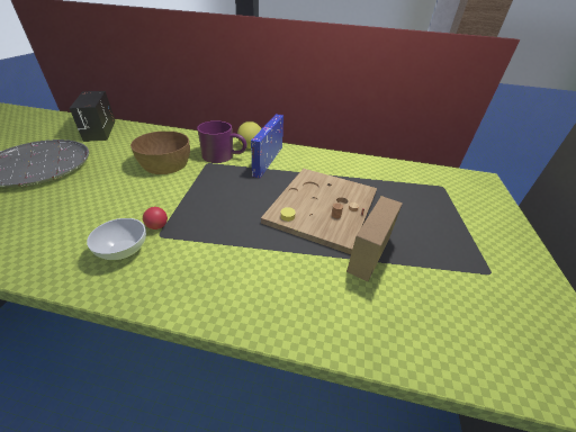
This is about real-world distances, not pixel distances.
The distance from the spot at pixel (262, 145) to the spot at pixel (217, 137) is 11.6 centimeters.
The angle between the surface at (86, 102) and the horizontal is 2°.
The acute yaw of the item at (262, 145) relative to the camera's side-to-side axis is 73°.
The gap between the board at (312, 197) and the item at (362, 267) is 0.8 centimeters.
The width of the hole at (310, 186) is 3.5 centimeters.
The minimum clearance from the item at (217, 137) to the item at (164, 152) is 2.3 centimeters.
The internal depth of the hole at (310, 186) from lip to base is 0.5 centimeters.
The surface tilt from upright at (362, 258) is 0°.
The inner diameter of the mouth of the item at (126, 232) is 7.8 centimeters.
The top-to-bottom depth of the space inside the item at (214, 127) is 6.6 centimeters.
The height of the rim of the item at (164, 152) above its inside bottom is 5.2 centimeters.
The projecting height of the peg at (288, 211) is 1.1 centimeters.
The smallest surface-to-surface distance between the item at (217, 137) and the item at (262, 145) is 3.9 centimeters.
